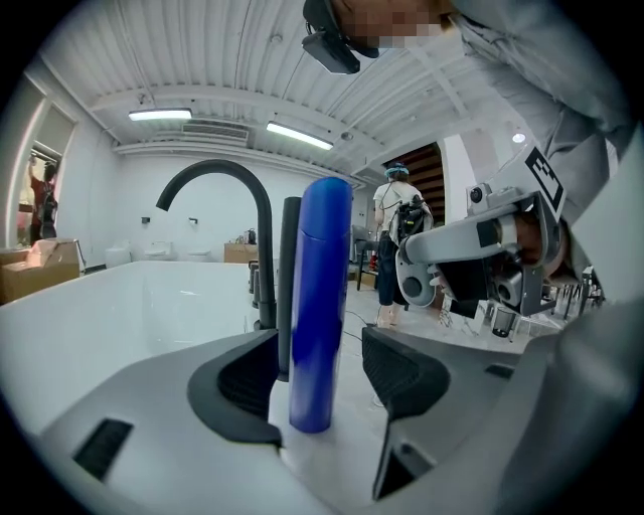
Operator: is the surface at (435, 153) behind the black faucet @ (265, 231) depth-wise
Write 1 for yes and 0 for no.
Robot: 1
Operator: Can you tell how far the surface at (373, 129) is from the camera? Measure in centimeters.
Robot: 212
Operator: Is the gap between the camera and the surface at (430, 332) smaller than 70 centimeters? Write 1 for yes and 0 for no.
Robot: 0
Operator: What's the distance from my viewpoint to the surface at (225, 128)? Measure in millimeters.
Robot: 1866
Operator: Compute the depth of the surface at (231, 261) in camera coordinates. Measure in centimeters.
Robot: 229
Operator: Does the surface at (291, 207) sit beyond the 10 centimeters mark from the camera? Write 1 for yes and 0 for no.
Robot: 1
